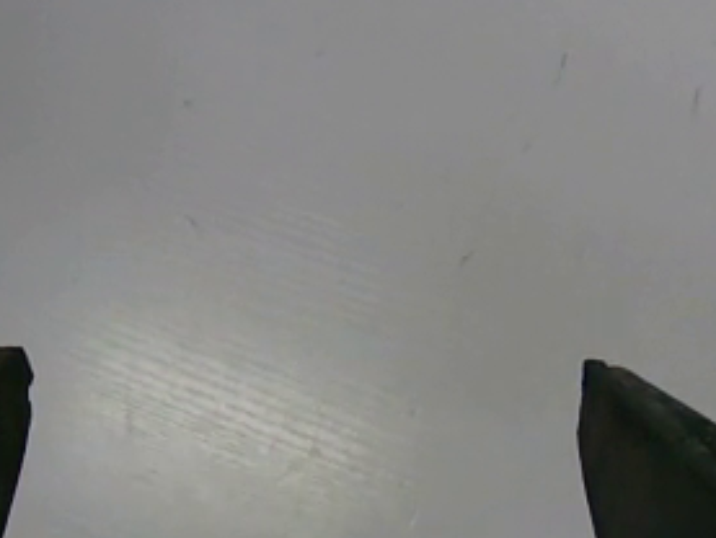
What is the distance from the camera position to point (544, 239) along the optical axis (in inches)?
17.58

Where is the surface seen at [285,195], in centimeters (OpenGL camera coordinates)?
(-3.2, 3.2, -44.3)

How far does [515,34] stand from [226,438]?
22.6 centimetres

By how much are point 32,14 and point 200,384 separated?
186mm

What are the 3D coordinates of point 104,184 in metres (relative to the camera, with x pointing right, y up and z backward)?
(-0.110, 0.036, -0.437)

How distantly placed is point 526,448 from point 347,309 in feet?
0.308

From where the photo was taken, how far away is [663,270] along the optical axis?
44.7 centimetres

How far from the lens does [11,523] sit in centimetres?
39.8

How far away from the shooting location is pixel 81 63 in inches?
17.75

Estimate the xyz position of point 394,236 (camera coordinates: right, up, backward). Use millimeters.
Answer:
(15, 14, -442)

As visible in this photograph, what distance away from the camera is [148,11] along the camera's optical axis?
0.460m

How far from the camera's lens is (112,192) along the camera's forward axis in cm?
43.7

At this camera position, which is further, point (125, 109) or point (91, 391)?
point (125, 109)

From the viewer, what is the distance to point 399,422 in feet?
1.381

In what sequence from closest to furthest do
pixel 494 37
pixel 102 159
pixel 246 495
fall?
pixel 246 495
pixel 102 159
pixel 494 37

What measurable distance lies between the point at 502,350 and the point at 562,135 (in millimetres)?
103

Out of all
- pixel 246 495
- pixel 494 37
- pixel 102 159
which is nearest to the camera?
pixel 246 495

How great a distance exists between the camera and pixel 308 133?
0.451 meters

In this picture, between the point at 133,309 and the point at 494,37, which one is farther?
the point at 494,37

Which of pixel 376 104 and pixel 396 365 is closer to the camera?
pixel 396 365

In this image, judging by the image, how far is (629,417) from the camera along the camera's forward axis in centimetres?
12.3

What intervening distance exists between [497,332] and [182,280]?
0.444 feet

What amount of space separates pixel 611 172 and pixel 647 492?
358mm
